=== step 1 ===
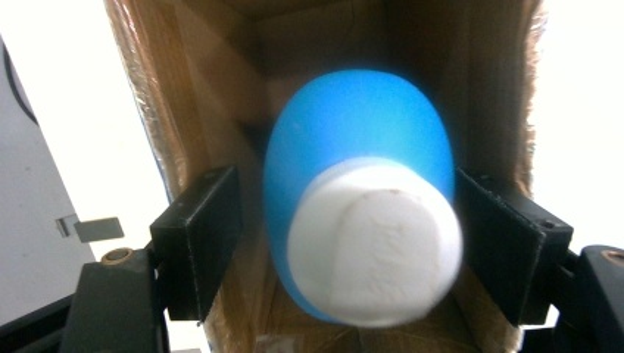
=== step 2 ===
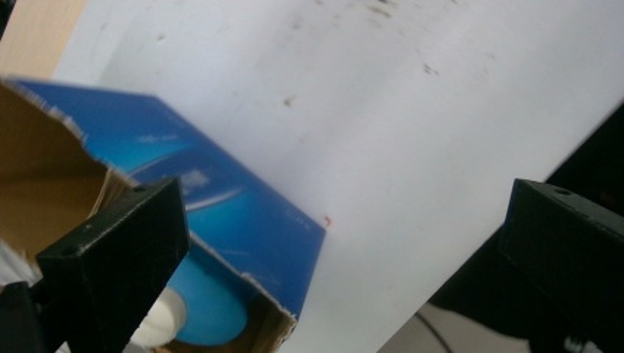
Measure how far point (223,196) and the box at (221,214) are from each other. 3 cm
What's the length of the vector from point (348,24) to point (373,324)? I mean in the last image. 33 cm
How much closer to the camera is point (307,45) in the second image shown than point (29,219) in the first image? 74 cm
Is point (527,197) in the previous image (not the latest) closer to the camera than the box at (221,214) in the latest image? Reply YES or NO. YES
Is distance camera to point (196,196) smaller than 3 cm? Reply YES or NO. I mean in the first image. NO
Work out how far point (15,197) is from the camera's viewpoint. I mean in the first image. 104 cm
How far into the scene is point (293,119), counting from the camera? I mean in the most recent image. 34 cm
